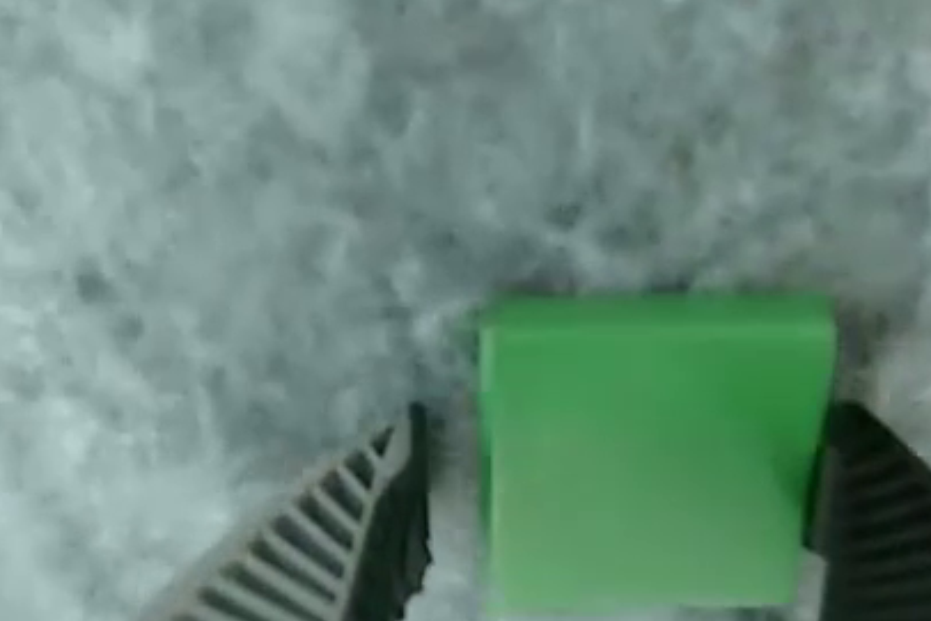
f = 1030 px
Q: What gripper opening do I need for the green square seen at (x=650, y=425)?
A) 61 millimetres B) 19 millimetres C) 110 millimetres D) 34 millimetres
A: D
